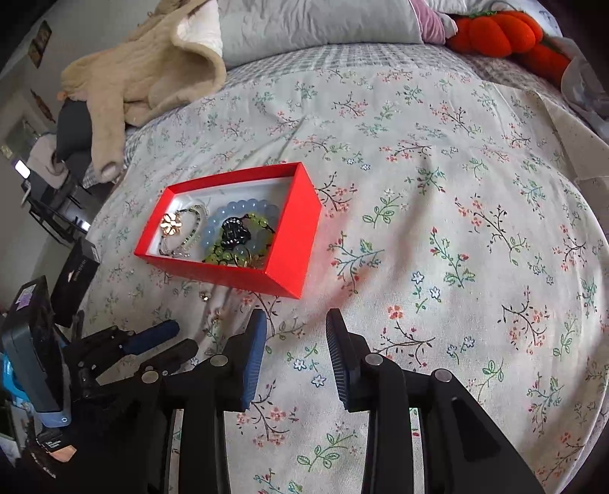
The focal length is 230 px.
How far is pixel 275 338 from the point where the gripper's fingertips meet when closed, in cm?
5.1

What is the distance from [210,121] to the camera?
41.0cm

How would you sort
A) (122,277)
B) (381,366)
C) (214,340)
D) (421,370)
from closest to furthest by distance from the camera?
(381,366) → (421,370) → (214,340) → (122,277)

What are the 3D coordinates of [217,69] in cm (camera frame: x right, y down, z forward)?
(-18.4, -42.9, 38.4)

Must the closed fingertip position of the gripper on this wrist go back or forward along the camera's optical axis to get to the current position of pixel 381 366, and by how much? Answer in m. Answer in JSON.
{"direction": "back", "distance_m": 0.057}

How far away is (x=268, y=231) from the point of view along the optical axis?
164 millimetres

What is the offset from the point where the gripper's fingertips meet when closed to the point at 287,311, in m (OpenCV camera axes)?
(-0.009, 0.007, 0.050)

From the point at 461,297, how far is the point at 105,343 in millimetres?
312

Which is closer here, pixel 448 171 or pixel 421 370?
pixel 421 370

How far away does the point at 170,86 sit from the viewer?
1.886ft

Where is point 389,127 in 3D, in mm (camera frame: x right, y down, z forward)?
(124, -177, 266)

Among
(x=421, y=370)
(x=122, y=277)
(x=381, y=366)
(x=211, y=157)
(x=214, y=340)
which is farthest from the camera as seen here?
(x=211, y=157)

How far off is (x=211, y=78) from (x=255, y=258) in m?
0.52

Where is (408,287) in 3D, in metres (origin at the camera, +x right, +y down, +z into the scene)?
(0.079, 0.022, 0.153)

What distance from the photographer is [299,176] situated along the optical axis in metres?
0.17

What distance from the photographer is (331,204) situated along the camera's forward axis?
0.21m

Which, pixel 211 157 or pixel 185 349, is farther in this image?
pixel 211 157

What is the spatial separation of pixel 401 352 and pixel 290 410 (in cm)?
8.8

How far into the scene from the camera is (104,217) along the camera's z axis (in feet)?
1.31

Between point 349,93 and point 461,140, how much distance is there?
0.613 feet

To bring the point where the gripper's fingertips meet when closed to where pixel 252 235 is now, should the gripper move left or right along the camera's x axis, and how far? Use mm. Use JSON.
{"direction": "left", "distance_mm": 34}

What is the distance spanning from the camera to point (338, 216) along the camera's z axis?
0.20 meters

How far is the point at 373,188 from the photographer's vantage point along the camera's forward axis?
0.21m

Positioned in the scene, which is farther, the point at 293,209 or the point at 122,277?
the point at 122,277

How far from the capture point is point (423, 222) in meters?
0.17

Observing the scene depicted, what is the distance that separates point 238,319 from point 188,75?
0.80 m

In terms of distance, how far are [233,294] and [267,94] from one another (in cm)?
35.7
